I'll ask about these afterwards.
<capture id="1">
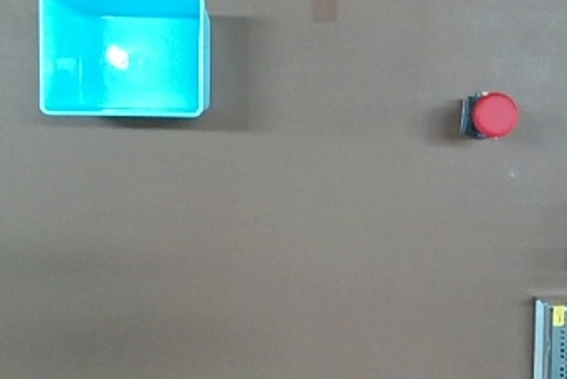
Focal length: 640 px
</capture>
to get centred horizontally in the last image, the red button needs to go left.
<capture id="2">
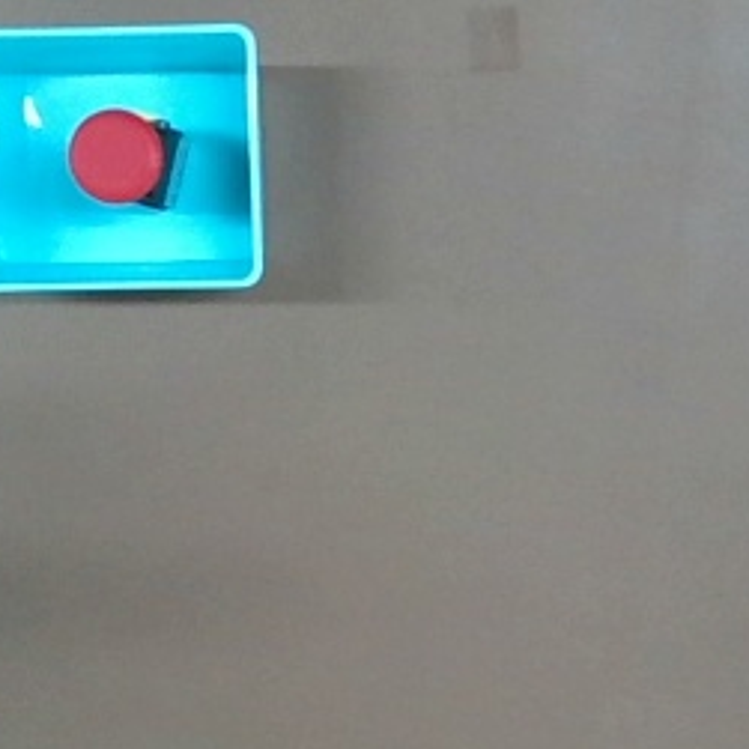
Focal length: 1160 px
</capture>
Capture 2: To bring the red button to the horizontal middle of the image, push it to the right.
